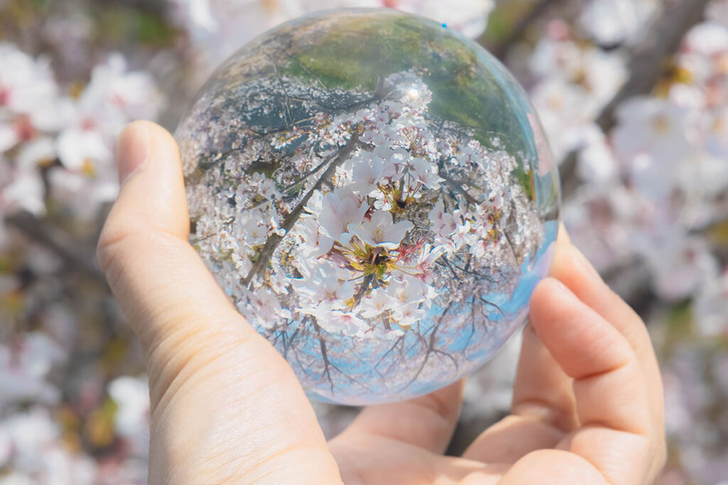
Prompt: Taking 4.6 inches as the threshold, is the crystal ball at 370,201 beyond it from the camera? Write 1 for yes and 0 for no.
Response: 1

Prompt: What's the camera depth reading for the surface at 229,378 (inches)? Just the number.
Response: 6.5

Prompt: Compute the depth of the surface at 484,257 in camera coordinates. Answer in inches. Just the number.
Response: 6.7

Prompt: Q: distance between the crystal ball at 370,201 and the surface at 184,233 (inches)? Just the number.
Response: 1.8

Prompt: Is the surface at 345,35 nearer than 3.9 inches to the camera or not? Write 1 for yes and 0 for no.
Response: 0

Prompt: So how far away from us is the surface at 184,233 in this picture (inches)? Just the number.
Response: 7.2

